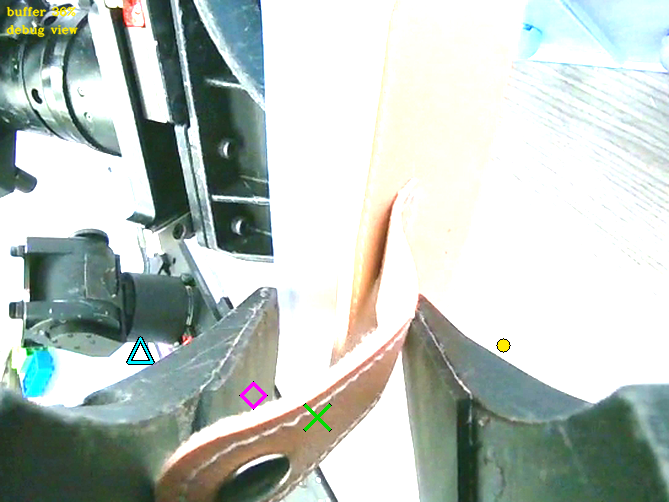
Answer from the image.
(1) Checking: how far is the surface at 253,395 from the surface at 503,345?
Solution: 0.199 meters
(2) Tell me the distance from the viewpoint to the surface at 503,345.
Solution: 0.275 meters
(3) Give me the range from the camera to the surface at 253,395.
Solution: 0.107 meters
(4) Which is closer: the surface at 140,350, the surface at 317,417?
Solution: the surface at 317,417
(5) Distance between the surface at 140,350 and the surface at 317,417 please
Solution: 0.533 meters
